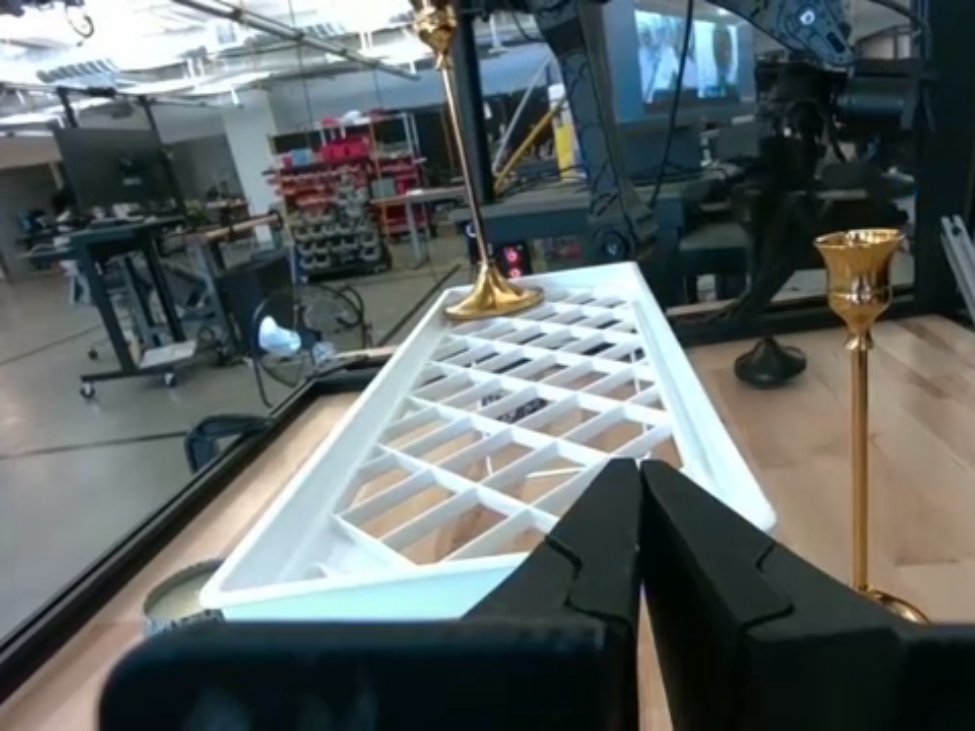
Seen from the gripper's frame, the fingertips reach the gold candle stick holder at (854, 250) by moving 7.7 cm to the right, 2.1 cm up and 11.4 cm forward.
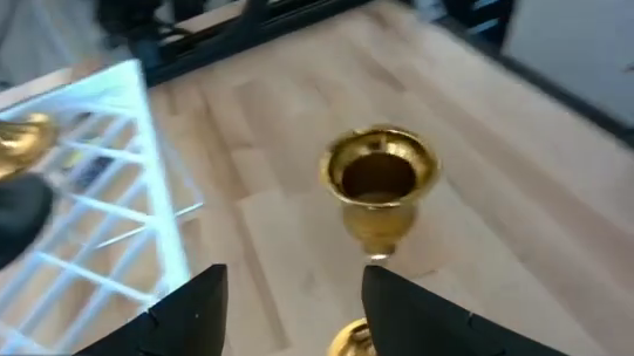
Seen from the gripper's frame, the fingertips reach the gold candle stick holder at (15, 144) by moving 16.7 cm to the left, 1.6 cm up and 14.3 cm forward.
